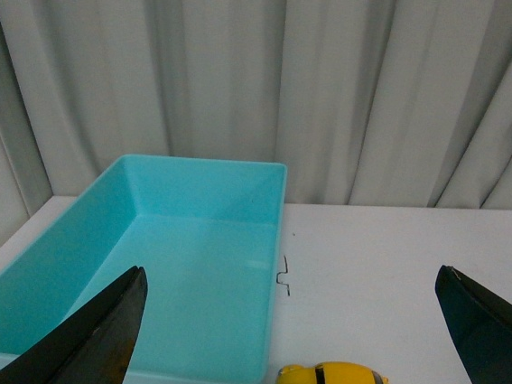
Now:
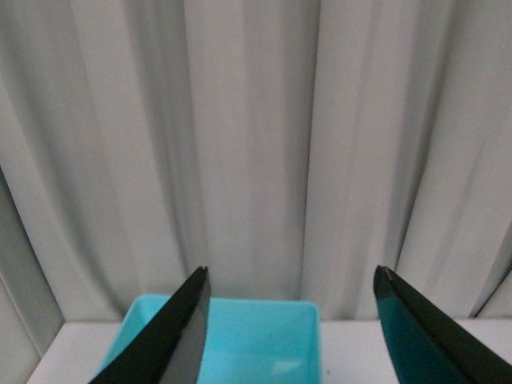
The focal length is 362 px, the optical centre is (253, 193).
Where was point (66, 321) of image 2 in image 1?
[54, 194]
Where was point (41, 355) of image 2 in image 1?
[30, 214]
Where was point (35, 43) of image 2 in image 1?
out of view
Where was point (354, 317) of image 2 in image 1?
[323, 201]
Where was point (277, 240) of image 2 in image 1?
[253, 110]
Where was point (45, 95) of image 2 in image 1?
out of view
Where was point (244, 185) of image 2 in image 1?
[224, 45]
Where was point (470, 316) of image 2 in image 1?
[429, 205]
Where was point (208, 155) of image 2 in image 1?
[192, 11]
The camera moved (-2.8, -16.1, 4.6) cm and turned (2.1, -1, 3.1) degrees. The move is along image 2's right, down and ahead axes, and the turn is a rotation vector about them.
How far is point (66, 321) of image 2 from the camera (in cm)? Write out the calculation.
Same point in image 1: (54, 194)
Lens distortion: small
Without the rotation = (54, 194) rotated by (-2.1, 1, -3.1) degrees = (63, 218)
Disparity in y = 218 − 321 = -103 px
Pixels from centre = 218 − 193 = 25 px
Depth = (focal length × move down − pixels from centre × move ahead) / disparity = (362 × (-16.1) − 25 × 4.6) / (-103) = (-5828.2 − 115) / (-103) = -5943.2 / (-103) = 57.7 cm
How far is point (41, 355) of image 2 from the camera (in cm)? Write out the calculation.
Same point in image 1: (30, 214)
Lens distortion: small
Without the rotation = (30, 214) rotated by (-2.1, 1, -3.1) degrees = (40, 239)
Disparity in y = 239 − 355 = -116 px
Pixels from centre = 239 − 193 = 46 px
Depth = (focal length × move down − pixels from centre × move ahead) / disparity = (362 × (-16.1) − 46 × 4.6) / (-116) = (-5828.2 − 211.6) / (-116) = -6039.8 / (-116) = 52.1 cm
